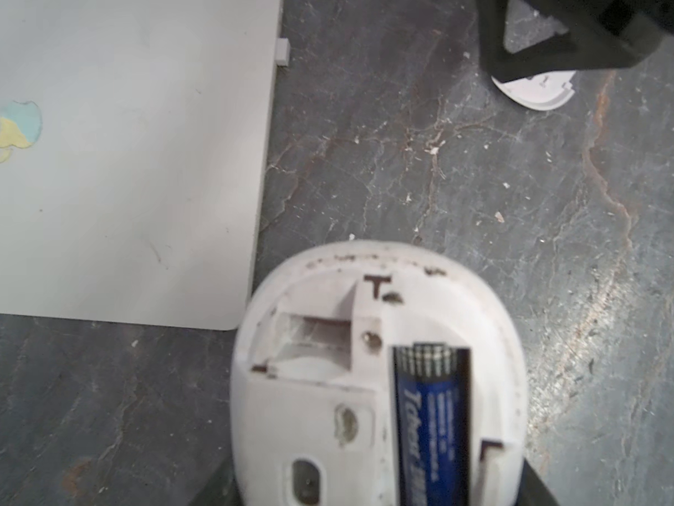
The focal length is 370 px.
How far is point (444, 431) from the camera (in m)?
0.068
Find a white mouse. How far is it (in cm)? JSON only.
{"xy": [377, 399], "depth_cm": 6.8}
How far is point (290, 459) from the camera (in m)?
0.072
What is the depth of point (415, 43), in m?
0.238
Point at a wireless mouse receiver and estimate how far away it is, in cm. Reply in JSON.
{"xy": [284, 51], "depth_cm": 23.2}
